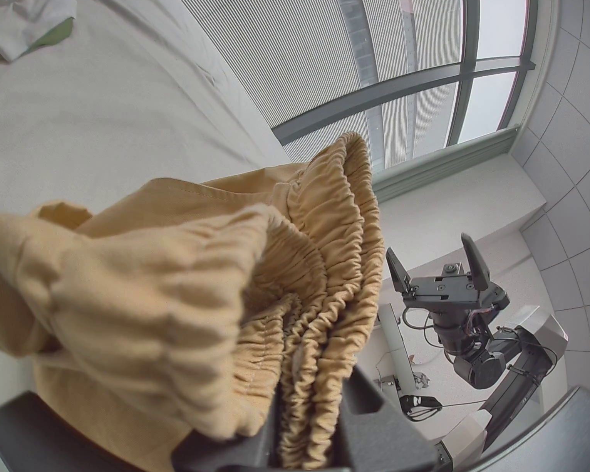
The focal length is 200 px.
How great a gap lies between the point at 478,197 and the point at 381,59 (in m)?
1.68

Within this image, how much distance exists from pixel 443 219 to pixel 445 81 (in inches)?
49.24

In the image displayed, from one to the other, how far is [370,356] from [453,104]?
2.70 meters

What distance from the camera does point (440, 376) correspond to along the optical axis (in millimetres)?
1569

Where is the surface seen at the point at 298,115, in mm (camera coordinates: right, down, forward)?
(23, -821, 1237)

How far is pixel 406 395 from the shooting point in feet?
5.04

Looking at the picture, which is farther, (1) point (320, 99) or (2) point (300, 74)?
(1) point (320, 99)

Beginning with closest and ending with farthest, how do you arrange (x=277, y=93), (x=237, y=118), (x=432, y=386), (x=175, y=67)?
(x=175, y=67)
(x=237, y=118)
(x=277, y=93)
(x=432, y=386)

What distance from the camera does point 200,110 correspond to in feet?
1.19

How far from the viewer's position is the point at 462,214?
162.5 cm

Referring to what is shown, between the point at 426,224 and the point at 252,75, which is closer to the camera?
the point at 252,75

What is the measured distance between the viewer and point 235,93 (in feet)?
2.22

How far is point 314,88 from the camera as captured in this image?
42.51 inches

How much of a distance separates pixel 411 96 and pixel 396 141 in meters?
0.41

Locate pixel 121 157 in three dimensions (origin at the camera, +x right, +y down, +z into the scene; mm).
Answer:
(-196, -88, 172)

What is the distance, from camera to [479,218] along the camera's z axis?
1.55 metres

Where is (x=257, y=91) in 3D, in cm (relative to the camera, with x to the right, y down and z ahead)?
(-22.8, -85.9, 101.5)

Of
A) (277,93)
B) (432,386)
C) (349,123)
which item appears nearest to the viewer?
(277,93)

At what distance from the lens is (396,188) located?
1.80 meters

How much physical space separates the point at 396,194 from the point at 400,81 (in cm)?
110.1

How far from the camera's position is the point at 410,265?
5.610 feet

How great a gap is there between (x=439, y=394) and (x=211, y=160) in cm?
278.9
